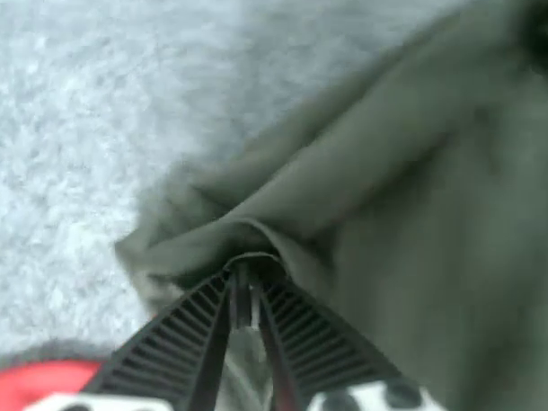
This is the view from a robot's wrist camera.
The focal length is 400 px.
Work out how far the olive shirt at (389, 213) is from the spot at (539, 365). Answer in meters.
approx. 0.073 m
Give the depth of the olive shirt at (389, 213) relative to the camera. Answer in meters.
approx. 0.141 m
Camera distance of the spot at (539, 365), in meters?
approx. 0.140 m
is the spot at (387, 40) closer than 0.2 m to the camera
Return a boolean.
true
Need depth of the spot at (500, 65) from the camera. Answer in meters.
approx. 0.132 m
